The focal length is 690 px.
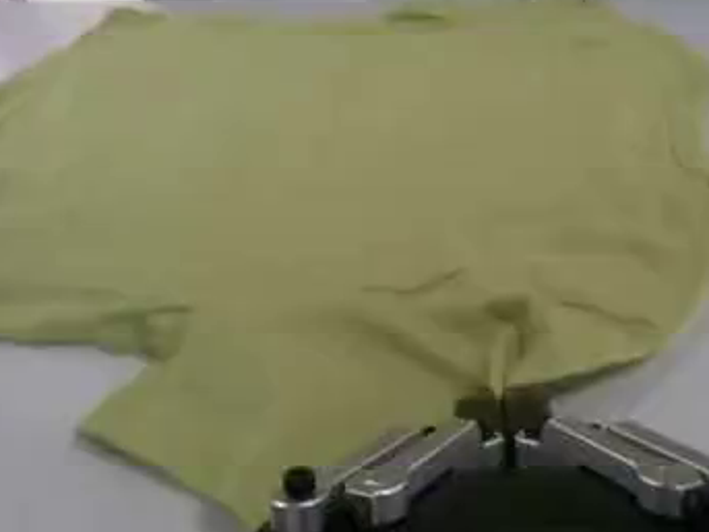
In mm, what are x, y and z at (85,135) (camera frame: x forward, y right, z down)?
(473, -167, -83)

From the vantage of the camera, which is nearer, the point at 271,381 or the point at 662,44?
the point at 271,381

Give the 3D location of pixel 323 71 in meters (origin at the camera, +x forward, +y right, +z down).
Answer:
(0.509, -0.021, -0.140)

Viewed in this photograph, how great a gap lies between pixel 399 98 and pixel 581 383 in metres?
0.27

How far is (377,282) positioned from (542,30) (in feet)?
1.06

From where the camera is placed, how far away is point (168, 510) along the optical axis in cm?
23.4

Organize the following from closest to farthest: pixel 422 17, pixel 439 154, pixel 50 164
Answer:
1. pixel 439 154
2. pixel 50 164
3. pixel 422 17

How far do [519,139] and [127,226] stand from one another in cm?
21.4

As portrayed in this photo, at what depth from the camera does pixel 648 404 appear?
0.23 meters

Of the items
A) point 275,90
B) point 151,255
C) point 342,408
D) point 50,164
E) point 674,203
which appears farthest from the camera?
point 275,90

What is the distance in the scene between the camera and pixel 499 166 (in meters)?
0.36

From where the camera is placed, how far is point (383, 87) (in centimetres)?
47.0

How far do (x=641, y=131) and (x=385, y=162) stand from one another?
14.9cm

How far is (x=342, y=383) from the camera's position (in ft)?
0.85

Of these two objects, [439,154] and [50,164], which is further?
[50,164]

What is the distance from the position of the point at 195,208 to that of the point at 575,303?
20.7 centimetres

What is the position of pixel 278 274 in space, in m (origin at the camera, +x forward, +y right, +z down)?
(0.318, -0.032, 0.004)

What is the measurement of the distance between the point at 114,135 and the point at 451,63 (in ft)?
0.75

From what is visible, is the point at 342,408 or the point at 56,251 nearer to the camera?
the point at 342,408

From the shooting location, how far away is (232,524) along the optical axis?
0.23m

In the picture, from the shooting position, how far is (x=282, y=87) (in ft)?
1.62

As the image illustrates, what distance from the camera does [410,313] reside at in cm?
28.0

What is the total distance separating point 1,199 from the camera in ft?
1.37
